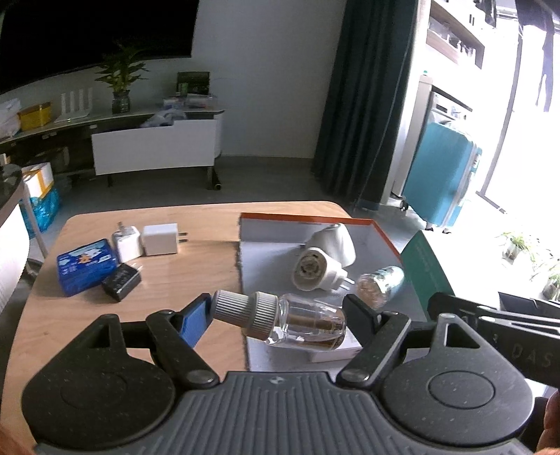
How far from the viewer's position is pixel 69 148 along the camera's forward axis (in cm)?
105.6

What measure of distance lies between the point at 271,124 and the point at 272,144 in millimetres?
139

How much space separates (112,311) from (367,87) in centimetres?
136.0

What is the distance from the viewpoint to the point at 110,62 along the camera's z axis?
0.820 meters

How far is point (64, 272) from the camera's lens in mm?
243

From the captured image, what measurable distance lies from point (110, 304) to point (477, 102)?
2.902m

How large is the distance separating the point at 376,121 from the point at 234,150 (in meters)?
0.886

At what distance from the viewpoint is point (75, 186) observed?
1.160 m

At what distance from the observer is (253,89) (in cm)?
135.0

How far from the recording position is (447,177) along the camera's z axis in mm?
1096

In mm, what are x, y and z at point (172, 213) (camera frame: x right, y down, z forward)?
(-189, -48, 436)

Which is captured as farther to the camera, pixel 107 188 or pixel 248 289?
pixel 107 188

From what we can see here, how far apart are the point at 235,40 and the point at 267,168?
841 mm

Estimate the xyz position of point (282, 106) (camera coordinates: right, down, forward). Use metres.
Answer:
(0.021, -0.823, 1.462)

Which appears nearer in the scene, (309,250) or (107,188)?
(309,250)

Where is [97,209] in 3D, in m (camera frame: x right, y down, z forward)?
(-0.869, -0.149, 1.033)

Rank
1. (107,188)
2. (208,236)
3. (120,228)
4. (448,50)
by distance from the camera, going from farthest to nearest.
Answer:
(448,50) → (107,188) → (208,236) → (120,228)

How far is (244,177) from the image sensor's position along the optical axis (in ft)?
4.868

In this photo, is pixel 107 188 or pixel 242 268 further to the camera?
pixel 107 188

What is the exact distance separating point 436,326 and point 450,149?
1370 mm

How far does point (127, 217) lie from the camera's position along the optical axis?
40.9cm

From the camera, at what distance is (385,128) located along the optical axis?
1045mm

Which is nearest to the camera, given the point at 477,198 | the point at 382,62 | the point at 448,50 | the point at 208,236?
the point at 208,236
